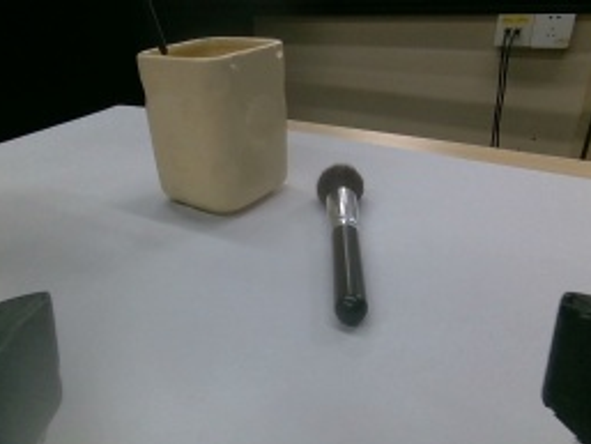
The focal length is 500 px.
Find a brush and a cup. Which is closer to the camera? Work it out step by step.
Brush: pixel (346, 247), depth ≈ 28.0 cm
Cup: pixel (215, 123), depth ≈ 32.2 cm
Depths: 28.0 < 32.2
Answer: brush
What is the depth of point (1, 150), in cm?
56.2
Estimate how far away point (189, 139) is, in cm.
33.8
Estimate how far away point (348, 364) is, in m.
0.224
